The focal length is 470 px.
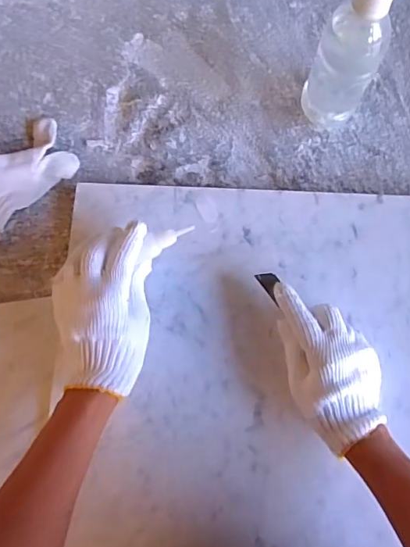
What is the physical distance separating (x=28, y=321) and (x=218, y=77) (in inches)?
13.87

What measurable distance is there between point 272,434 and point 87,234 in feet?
0.912

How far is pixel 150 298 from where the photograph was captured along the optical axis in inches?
19.99

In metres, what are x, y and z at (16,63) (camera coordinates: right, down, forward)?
(-0.228, -0.257, 0.571)

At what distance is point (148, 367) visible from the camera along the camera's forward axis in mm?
504

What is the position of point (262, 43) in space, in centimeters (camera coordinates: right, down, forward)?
(7.2, -29.0, 56.1)

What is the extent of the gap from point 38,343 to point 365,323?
1.123ft

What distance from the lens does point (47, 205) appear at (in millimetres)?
546

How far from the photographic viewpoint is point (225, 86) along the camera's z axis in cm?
55.8

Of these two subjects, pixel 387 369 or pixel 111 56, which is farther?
pixel 111 56

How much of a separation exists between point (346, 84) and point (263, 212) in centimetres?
16.0

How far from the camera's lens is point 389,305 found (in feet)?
1.648

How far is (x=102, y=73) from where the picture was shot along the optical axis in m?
0.564

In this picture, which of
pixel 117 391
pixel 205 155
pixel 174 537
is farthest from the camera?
pixel 205 155

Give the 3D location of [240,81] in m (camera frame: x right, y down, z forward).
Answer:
(0.043, -0.237, 0.557)

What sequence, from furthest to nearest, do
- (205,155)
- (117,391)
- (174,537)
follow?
(205,155), (174,537), (117,391)

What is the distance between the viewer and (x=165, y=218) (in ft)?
1.695

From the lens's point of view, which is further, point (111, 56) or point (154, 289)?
point (111, 56)

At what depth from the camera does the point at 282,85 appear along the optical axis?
55.3 centimetres

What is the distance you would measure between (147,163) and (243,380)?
262mm

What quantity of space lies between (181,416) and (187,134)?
308 millimetres

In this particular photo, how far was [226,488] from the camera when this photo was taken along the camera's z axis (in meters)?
0.490

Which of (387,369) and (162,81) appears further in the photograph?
(162,81)
